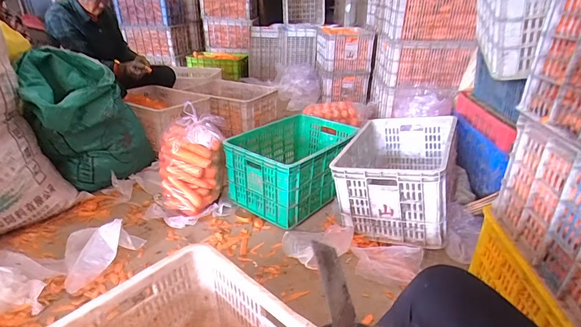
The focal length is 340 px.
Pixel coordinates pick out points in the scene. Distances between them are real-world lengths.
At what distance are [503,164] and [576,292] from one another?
2.197 feet

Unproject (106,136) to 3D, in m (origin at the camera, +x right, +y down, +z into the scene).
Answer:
(-0.745, -0.108, 1.354)

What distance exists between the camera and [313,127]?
1.57m

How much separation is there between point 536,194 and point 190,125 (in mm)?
1085

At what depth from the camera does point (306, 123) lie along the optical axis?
5.299ft

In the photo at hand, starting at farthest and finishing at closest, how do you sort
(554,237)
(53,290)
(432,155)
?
(432,155)
(53,290)
(554,237)

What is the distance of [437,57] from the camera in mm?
1883

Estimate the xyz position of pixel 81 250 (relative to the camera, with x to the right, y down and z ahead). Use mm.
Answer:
(-672, 279, 1077)

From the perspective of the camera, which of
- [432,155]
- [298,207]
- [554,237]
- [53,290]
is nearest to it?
[554,237]

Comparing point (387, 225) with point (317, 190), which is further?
point (317, 190)

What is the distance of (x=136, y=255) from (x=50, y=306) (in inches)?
9.83

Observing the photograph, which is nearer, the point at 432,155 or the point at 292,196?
the point at 292,196

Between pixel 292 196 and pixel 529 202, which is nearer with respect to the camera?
pixel 529 202

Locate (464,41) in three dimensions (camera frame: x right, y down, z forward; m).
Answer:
(0.937, -0.658, 1.802)

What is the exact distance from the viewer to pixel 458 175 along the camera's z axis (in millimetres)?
1367

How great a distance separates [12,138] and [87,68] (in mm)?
422

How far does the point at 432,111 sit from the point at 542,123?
862 mm

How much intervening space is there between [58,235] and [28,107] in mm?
495

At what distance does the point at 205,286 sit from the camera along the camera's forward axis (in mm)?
764

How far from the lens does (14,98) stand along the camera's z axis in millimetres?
1136

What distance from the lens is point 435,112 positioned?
4.844 feet

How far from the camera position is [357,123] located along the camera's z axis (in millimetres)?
1878

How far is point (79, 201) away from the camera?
1.34 m
